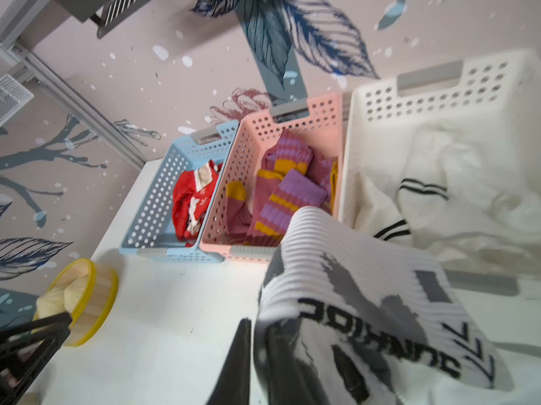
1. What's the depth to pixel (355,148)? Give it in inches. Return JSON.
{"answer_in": 14.7}
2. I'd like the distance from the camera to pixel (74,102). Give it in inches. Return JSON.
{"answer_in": 24.2}
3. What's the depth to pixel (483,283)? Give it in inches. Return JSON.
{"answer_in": 8.1}
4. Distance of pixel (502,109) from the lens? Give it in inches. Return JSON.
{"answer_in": 14.0}
